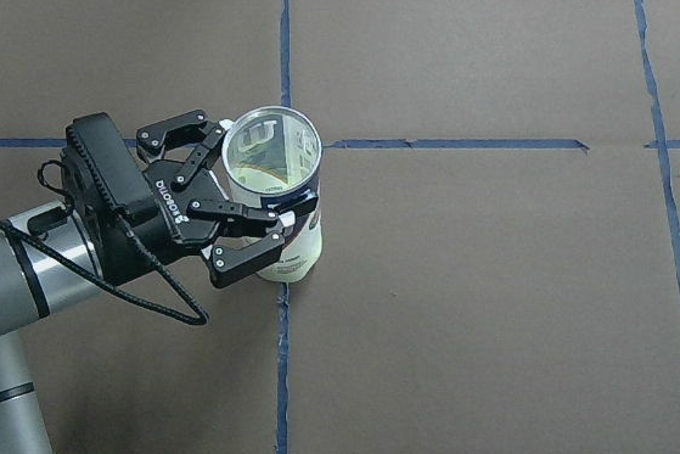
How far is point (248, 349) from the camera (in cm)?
81.8
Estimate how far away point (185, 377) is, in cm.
81.2
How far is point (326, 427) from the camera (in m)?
0.794
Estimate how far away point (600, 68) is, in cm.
93.3
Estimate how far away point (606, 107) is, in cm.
91.8
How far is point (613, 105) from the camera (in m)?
0.920
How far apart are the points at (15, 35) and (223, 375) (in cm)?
44.8
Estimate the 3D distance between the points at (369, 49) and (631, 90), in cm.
29.0
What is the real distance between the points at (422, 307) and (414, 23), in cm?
33.0
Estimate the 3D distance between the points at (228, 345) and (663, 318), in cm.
42.5
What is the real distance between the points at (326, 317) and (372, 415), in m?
0.104
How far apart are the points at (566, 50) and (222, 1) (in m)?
0.388
